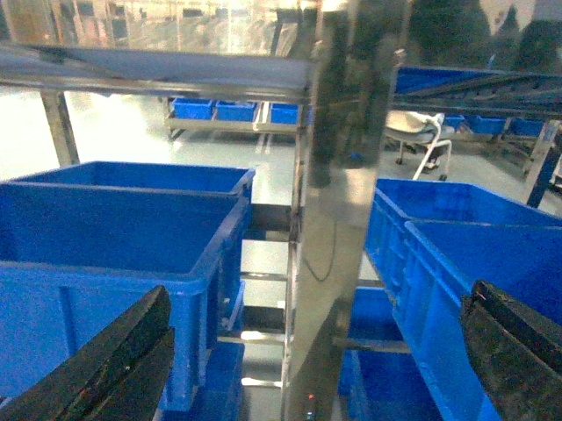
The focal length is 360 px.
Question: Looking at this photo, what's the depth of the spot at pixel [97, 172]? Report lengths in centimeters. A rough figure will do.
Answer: Approximately 100 centimeters.

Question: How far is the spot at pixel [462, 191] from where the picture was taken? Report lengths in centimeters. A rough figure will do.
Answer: 101 centimeters, roughly.

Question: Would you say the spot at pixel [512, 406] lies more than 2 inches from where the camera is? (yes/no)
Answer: Yes

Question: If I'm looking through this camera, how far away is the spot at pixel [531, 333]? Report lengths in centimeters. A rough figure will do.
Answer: 8 centimeters.

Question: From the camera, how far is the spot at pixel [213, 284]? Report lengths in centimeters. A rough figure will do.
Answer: Around 42 centimeters.

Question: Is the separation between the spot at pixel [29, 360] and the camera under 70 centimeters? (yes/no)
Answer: Yes

